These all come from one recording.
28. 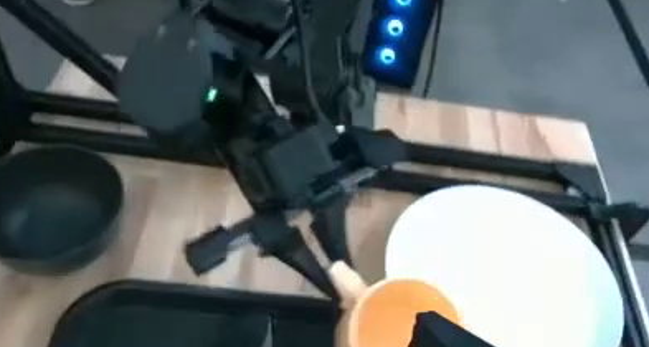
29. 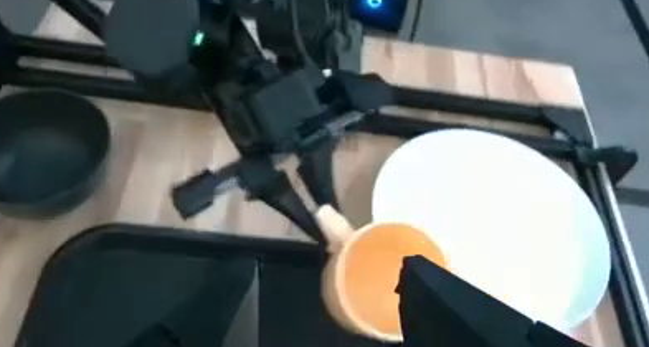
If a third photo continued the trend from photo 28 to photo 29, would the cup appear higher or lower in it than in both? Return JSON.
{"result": "higher"}
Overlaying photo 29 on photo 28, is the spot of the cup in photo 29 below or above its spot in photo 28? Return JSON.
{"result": "above"}
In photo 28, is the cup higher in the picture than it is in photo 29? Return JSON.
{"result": "no"}
